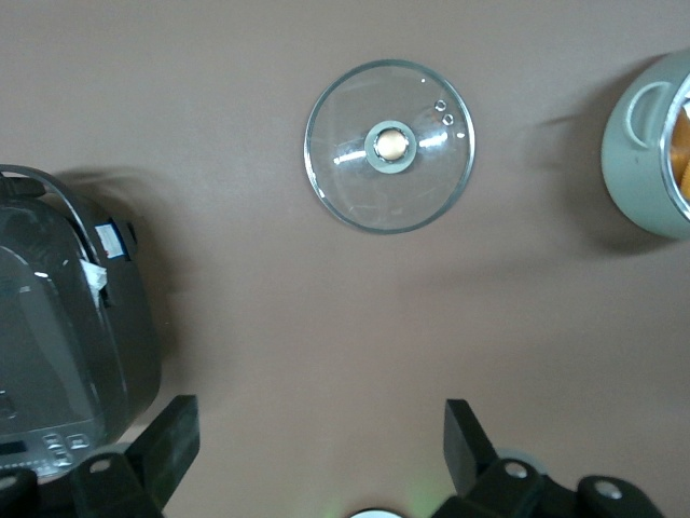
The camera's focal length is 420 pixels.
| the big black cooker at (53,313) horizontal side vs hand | Left. |
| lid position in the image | (389,145) |
